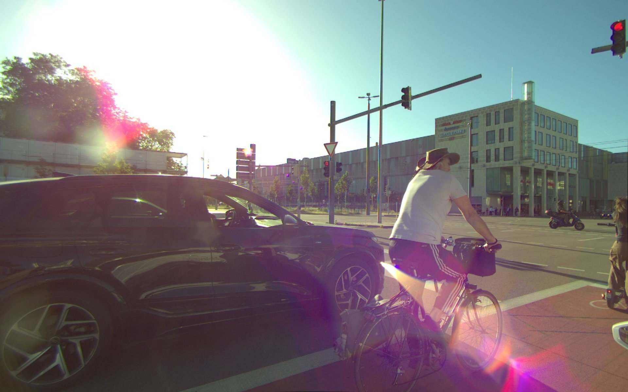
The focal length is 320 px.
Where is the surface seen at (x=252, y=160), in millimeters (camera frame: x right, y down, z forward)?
(-6605, -3767, 33308)

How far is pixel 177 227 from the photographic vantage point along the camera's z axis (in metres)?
2.97

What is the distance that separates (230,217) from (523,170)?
78.1 metres

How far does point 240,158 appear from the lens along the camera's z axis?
32770 mm

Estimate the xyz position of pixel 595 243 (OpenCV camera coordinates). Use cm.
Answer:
(989, 155, 1140)

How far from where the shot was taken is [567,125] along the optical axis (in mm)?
72571

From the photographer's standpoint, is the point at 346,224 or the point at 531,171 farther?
the point at 531,171

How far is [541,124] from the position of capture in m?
65.5

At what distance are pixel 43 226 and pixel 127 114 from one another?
5720 cm

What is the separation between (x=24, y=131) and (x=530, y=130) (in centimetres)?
8064

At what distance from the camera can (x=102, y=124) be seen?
52418mm

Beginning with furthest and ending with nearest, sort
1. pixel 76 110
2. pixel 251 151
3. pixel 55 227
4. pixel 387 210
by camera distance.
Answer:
pixel 76 110
pixel 251 151
pixel 55 227
pixel 387 210

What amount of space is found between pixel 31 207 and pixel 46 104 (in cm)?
5667

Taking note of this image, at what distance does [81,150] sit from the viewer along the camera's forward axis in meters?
40.7

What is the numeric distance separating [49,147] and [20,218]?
47647 mm

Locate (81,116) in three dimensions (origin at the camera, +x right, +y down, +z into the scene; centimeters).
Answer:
(-3851, -1291, 5292)

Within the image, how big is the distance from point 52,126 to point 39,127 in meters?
5.15

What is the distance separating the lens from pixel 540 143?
2576 inches

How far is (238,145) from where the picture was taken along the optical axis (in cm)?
3261

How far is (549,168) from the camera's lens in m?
68.9

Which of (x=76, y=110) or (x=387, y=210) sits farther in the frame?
(x=76, y=110)

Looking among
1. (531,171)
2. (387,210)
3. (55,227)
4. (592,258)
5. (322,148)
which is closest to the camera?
(387,210)

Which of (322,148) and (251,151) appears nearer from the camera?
(322,148)
